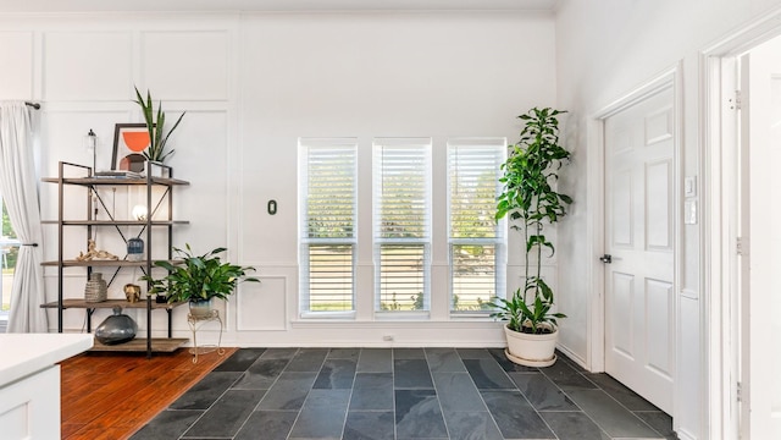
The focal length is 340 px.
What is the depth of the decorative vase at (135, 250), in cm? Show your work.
Edges: (135, 237), (135, 261)
Actual size ~ 21.4 cm
Size in pixels = 261 - 237 = 24 px
Distance from the camera = focal length * actual size / size in pixels = 340 * 21.4 / 24 = 303.2 cm
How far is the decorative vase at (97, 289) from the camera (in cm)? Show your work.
Edges: (96, 272), (96, 302)
Actual size ~ 27.4 cm
Size in pixels = 302 - 272 = 30 px
Distance from the camera = focal length * actual size / size in pixels = 340 * 27.4 / 30 = 310.5 cm
